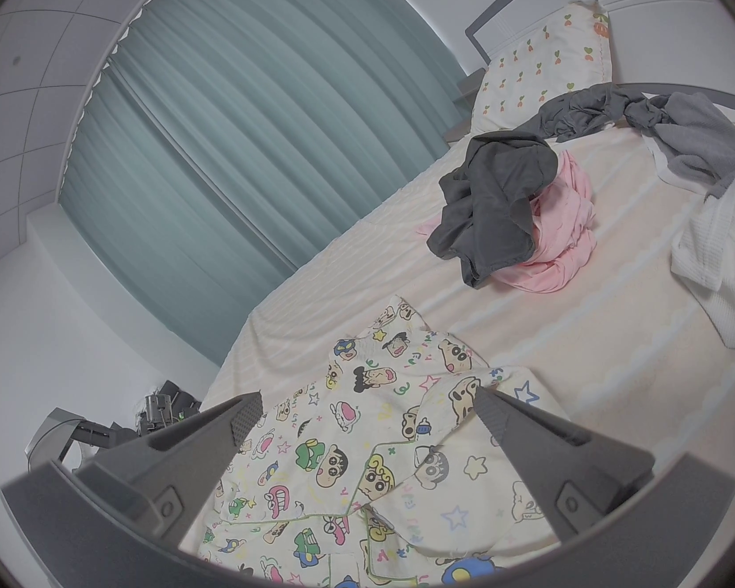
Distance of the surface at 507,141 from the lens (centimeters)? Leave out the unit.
28.3

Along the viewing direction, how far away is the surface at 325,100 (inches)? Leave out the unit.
40.9

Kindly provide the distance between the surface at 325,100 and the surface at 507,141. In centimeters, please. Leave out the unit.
123.8

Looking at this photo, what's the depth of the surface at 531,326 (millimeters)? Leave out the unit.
221

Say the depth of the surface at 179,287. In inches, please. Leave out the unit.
64.8

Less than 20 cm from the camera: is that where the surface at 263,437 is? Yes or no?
no

